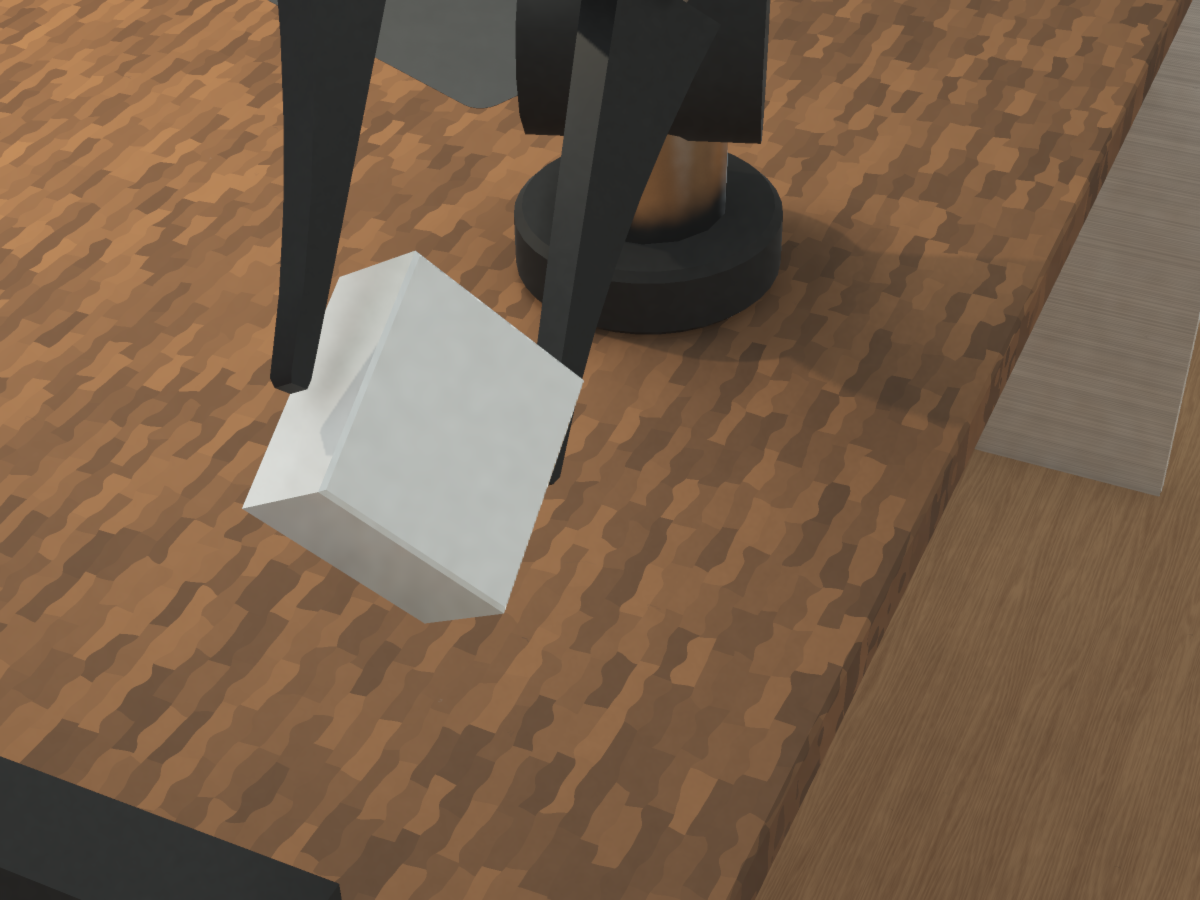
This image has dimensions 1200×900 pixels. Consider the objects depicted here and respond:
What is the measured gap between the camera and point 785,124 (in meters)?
1.049

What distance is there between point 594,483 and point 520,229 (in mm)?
156

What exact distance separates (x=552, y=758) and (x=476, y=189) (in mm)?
394

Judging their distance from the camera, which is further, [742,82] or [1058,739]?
[1058,739]

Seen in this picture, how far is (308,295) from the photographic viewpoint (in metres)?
0.353

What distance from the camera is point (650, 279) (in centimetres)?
87.7

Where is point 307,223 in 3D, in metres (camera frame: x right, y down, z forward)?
(-0.054, -0.041, 0.355)

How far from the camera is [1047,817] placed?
1.669 meters

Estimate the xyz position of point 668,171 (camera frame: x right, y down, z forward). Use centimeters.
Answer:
(3.1, -12.5, 87.2)

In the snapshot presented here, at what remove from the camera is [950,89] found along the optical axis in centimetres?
107.7

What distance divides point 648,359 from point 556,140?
0.204 metres

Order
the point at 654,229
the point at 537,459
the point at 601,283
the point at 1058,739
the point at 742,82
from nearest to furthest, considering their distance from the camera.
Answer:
the point at 537,459 → the point at 601,283 → the point at 742,82 → the point at 654,229 → the point at 1058,739

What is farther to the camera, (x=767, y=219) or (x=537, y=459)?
(x=767, y=219)

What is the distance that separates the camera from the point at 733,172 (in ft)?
3.096

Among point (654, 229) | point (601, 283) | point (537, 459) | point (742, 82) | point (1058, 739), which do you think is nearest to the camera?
point (537, 459)

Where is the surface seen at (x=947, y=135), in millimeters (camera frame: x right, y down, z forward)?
(186, -168, 1038)

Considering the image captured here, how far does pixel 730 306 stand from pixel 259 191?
267 mm

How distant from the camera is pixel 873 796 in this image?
169.0 centimetres

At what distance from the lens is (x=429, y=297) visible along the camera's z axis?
1.184 ft

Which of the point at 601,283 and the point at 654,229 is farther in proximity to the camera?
the point at 654,229

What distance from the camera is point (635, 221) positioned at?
2.914ft

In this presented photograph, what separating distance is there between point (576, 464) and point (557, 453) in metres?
0.449

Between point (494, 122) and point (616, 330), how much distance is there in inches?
8.36
